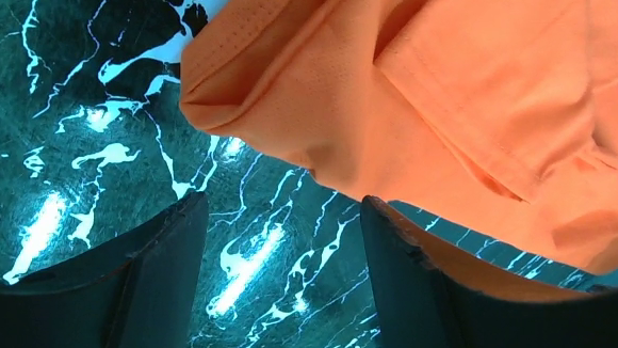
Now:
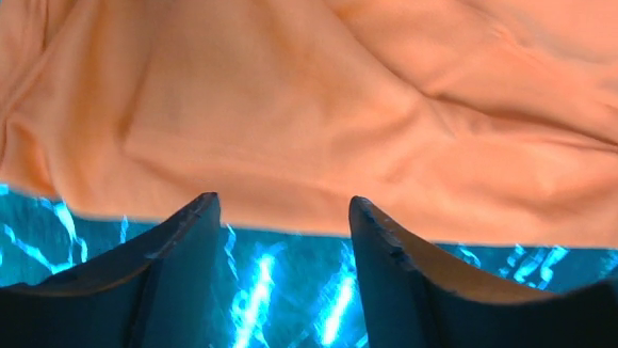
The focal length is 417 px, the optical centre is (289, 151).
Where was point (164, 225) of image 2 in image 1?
on the gripper
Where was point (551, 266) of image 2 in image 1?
hidden
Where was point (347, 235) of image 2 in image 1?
hidden
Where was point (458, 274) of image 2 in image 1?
on the gripper
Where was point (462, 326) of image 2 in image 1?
on the gripper
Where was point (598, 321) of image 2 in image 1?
on the gripper
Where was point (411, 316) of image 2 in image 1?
on the gripper
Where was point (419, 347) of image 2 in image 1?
on the gripper
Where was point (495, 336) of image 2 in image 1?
on the gripper
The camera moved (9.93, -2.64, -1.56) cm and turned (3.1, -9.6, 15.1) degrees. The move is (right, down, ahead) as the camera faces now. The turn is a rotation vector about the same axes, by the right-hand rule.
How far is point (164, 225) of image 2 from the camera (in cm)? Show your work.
Match in image 1: it moves with the camera, so can't triangulate
Depth ≈ 10.9 cm
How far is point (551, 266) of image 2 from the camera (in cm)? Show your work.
Match in image 1: hidden, so can't triangulate
Depth ≈ 42.3 cm
